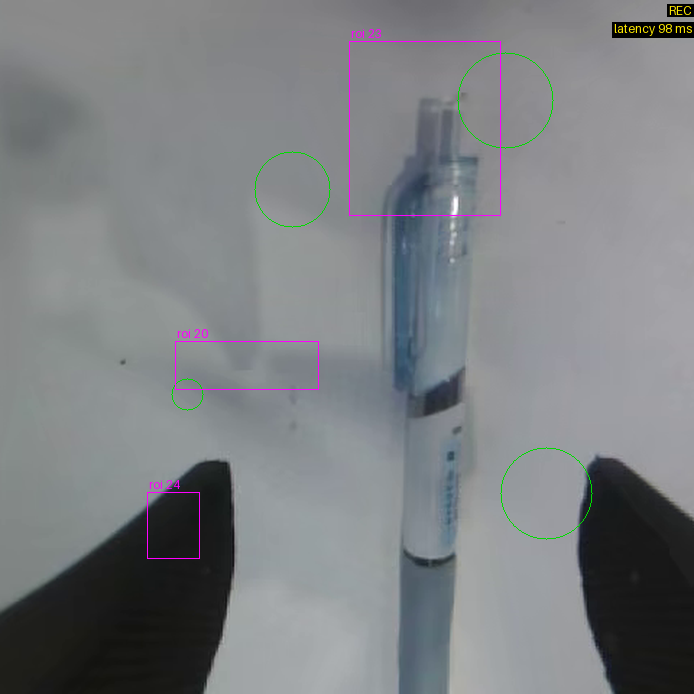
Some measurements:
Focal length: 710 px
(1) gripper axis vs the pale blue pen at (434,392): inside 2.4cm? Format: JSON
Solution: {"estimate": true}
